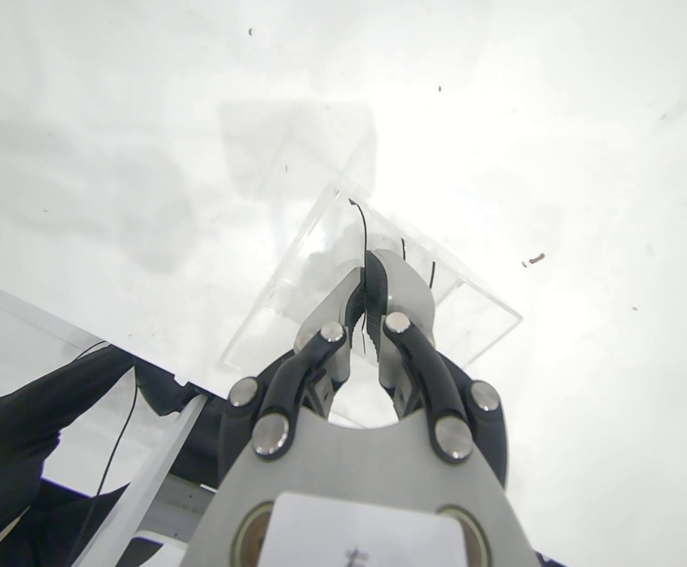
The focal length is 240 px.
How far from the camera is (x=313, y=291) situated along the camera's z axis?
0.139 metres

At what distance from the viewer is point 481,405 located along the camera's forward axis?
0.067 m

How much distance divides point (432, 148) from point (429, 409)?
105mm

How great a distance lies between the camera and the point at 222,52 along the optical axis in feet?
0.317

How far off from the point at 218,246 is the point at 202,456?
0.667m

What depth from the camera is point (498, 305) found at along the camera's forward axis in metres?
0.144

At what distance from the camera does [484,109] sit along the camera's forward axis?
105 millimetres

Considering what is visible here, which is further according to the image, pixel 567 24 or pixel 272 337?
pixel 272 337

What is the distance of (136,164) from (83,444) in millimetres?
1926

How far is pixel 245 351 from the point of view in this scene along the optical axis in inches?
6.12

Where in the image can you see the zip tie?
[365,228]

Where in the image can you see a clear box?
[473, 318]

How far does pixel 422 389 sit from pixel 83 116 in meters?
0.177

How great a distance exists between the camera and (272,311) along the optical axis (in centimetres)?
14.4

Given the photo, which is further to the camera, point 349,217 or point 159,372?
point 159,372

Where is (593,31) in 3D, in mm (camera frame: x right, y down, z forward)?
(91, -93, 94)

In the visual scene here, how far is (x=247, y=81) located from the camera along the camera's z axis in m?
0.100

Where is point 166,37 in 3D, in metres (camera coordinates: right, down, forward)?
(-0.079, -0.090, 0.095)

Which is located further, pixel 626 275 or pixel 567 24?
pixel 626 275
